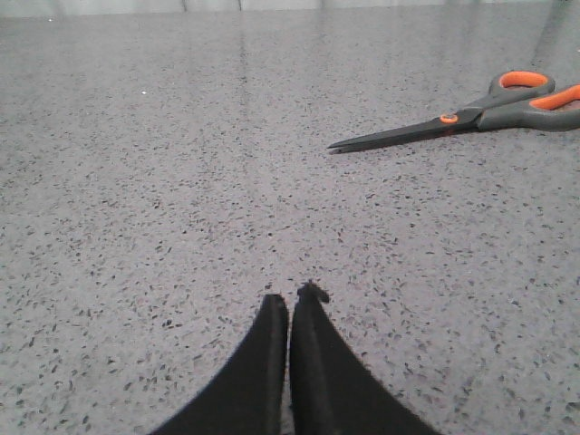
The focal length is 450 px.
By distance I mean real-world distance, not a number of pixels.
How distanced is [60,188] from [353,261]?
171 millimetres

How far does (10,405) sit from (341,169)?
185 mm

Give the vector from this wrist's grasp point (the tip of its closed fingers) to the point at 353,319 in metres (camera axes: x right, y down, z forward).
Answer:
(0.024, 0.012, 0.053)

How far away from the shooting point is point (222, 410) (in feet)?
0.216

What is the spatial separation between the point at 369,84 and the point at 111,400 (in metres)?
0.294

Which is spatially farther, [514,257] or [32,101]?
[32,101]

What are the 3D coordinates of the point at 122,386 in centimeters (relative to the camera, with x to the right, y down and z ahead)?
(-5.6, 6.3, 15.1)

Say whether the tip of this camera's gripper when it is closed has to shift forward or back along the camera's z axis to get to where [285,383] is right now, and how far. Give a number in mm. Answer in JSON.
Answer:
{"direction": "forward", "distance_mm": 25}

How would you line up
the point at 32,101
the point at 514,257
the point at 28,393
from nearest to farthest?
the point at 28,393
the point at 514,257
the point at 32,101

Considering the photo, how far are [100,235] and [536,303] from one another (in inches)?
7.60

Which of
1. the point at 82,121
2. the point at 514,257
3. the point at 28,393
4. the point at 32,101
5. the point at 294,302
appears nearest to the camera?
the point at 294,302

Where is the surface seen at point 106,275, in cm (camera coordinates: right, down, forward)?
(-8.0, 3.3, 19.5)

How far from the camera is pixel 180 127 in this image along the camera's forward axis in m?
0.313

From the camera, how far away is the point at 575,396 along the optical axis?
0.464 feet

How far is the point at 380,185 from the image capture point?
243mm

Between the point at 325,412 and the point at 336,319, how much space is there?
4.16 inches

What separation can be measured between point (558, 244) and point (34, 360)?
0.709 feet

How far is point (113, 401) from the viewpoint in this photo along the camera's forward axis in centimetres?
14.7

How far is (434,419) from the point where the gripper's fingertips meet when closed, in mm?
60

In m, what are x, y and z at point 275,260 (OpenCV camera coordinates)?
(-0.007, 0.027, 0.198)

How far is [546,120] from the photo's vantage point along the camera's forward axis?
280 mm

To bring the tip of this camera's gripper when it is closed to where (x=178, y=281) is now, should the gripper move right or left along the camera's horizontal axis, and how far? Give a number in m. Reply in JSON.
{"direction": "left", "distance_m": 0.047}

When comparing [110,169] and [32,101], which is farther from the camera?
[32,101]

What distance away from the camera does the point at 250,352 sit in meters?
0.083

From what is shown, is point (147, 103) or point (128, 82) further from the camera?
point (128, 82)

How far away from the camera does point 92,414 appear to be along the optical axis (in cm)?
14.4

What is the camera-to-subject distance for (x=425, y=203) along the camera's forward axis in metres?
0.228
